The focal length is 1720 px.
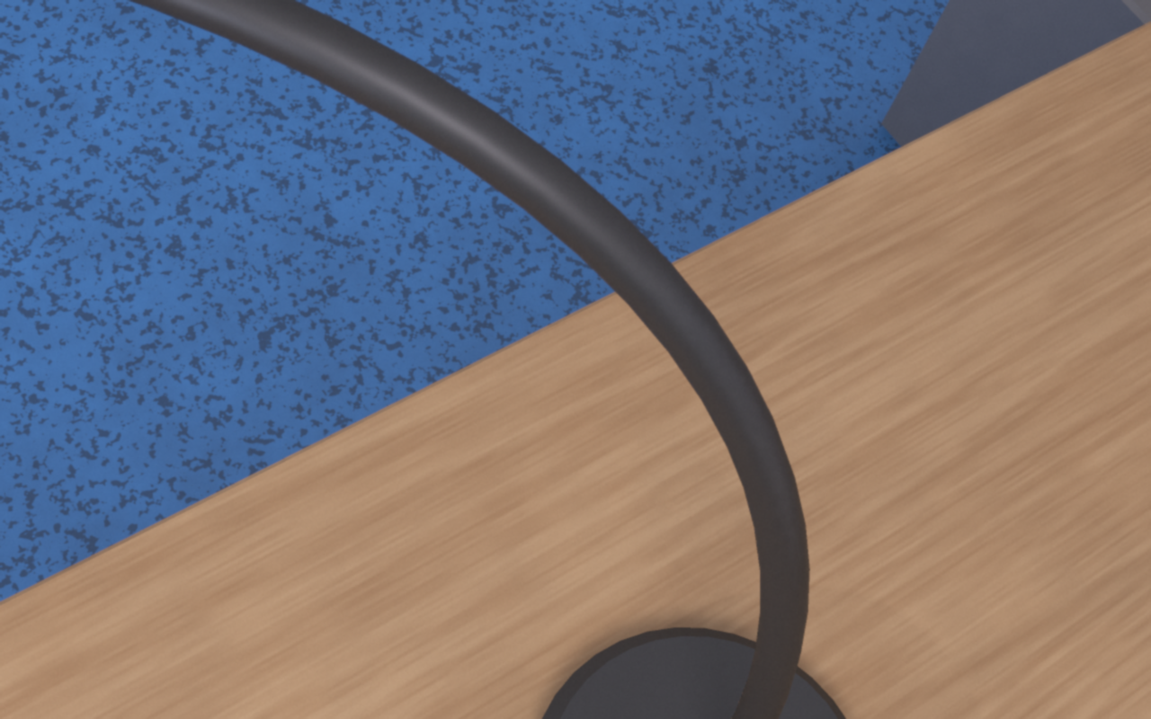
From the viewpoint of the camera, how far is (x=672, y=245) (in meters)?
1.46

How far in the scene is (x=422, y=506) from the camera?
57.3cm

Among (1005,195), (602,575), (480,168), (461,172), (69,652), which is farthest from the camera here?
(461,172)

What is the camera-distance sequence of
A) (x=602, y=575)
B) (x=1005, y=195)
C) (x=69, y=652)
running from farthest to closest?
(x=1005, y=195) → (x=602, y=575) → (x=69, y=652)

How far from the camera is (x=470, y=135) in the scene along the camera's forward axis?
311mm

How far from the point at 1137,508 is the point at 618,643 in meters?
0.21

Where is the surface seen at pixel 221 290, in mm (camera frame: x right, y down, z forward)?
(-279, -54, 1355)

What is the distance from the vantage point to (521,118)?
58.99 inches

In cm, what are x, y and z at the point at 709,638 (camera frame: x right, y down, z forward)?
(4.3, 8.9, 55.0)

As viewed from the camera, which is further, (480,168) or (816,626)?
(816,626)

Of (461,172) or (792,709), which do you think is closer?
(792,709)

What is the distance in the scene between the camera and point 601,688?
0.53 metres

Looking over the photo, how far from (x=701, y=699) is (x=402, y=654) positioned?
0.10 meters

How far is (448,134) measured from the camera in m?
0.31

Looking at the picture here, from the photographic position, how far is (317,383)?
1.33 m

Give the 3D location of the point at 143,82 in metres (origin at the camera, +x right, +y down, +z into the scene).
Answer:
(-0.363, -0.233, 1.441)

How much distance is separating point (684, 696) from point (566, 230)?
25.7 centimetres

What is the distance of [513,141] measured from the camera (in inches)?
12.33

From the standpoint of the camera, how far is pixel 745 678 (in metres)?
0.55

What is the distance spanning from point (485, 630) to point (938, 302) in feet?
0.74

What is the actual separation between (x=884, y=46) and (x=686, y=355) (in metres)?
1.35

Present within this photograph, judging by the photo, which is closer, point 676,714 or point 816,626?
point 676,714

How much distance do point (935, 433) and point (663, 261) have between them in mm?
324
